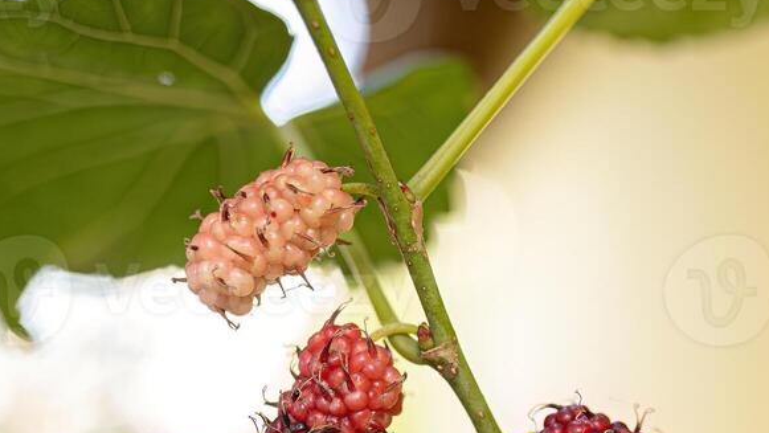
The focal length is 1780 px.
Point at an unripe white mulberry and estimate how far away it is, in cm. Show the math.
Location: (268, 233)
Endpoints: (195, 293), (338, 174)
Apparent size = sqrt((338 - 195)^2 + (293 - 174)^2) = 186 px
Real size: about 1.9 cm
Depth = focal length * real size / apparent size = 1780 * 1.9 / 186 = 18.2 cm
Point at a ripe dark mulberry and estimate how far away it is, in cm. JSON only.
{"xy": [326, 431], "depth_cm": 18.3}
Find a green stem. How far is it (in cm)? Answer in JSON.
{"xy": [540, 48], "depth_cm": 20.6}
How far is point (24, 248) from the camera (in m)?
0.266
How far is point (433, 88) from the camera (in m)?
0.278
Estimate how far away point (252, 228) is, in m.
0.179
